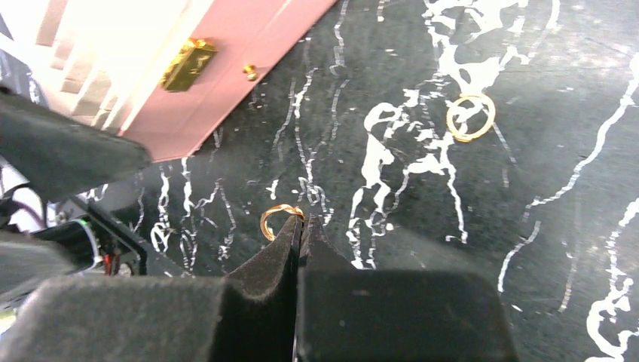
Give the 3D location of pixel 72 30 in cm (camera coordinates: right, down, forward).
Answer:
(-15.7, -9.8, 20.5)

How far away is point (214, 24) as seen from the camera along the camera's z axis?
0.498 feet

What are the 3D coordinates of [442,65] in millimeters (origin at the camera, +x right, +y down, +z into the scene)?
(64, -62, 168)

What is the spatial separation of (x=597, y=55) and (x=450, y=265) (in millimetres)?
121

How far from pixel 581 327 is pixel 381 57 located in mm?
173

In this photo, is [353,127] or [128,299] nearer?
[128,299]

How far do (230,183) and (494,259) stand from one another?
0.196m

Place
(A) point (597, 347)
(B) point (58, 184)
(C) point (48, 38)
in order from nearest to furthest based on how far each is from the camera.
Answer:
(A) point (597, 347) < (B) point (58, 184) < (C) point (48, 38)

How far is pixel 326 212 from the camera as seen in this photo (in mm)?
225

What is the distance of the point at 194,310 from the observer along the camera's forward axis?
0.031 meters

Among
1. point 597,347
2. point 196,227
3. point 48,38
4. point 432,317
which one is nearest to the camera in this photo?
point 432,317

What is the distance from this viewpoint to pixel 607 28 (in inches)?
5.26

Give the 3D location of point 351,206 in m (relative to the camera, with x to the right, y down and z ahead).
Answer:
(0.021, 0.014, 0.214)

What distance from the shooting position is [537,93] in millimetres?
150

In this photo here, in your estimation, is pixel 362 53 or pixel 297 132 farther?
pixel 297 132

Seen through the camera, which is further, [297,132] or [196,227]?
[196,227]

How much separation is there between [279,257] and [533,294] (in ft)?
0.490

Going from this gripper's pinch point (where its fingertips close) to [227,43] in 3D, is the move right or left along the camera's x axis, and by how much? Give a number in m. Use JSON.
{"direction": "left", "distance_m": 0.041}

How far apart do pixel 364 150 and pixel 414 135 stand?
3.2 cm

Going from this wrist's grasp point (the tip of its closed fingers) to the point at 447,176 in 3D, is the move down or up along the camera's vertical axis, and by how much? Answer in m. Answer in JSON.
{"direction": "up", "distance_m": 0.022}

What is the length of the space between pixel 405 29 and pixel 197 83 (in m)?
0.119

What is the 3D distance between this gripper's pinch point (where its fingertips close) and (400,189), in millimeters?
73

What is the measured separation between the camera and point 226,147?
0.262m

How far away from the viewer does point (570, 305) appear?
0.161 m

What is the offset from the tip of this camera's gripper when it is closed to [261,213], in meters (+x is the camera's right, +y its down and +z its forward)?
(-0.038, 0.006, 0.108)

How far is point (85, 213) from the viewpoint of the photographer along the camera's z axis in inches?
16.12

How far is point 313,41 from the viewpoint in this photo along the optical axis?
0.667 feet
